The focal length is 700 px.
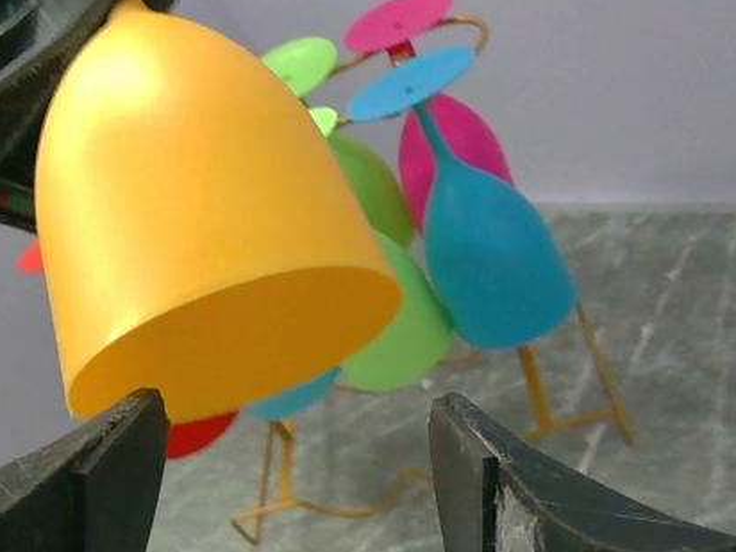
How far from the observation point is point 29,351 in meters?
0.737

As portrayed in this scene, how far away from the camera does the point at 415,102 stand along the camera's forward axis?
0.364m

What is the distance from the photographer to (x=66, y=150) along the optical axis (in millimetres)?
165

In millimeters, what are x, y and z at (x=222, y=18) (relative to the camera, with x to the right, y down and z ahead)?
(-187, -328, 906)

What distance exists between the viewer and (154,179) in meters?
0.152

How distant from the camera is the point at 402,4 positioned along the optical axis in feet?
1.582

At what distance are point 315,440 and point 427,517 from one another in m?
0.165

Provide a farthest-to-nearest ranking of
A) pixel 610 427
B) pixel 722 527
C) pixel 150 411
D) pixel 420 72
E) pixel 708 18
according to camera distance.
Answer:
pixel 708 18 → pixel 610 427 → pixel 722 527 → pixel 420 72 → pixel 150 411

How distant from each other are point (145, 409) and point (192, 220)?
41 mm

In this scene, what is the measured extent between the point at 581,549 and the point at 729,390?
1.842 feet

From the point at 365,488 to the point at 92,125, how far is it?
0.520m

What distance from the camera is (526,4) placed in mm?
701

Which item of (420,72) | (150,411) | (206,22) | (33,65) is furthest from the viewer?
(206,22)

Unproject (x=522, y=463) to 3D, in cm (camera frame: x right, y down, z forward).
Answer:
(2.2, 2.6, 9.9)

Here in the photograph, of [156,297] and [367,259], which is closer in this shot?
[156,297]

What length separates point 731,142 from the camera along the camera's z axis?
0.689 m

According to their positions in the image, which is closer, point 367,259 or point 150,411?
point 150,411

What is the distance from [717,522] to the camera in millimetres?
481

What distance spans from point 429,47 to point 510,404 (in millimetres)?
409

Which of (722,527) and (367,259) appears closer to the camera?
(367,259)

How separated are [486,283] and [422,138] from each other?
0.122m

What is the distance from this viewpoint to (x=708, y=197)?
0.741 meters

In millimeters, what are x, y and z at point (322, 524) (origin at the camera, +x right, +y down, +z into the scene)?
(-41, 222, 615)
